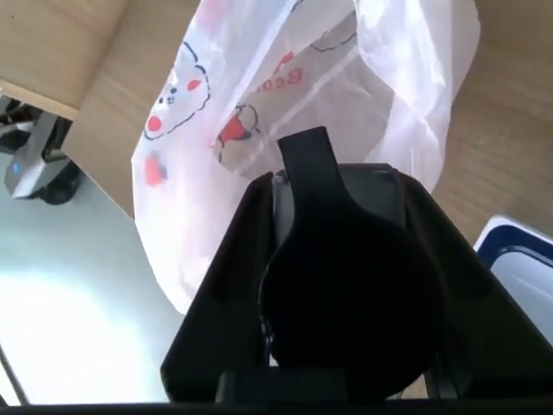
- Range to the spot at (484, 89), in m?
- 0.291m.
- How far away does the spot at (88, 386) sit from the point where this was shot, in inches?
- 59.0in.
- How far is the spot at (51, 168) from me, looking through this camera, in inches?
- 62.1in.
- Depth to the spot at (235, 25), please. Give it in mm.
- 268mm.
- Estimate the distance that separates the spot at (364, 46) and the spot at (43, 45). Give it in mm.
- 459mm.
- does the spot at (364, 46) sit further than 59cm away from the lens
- No.
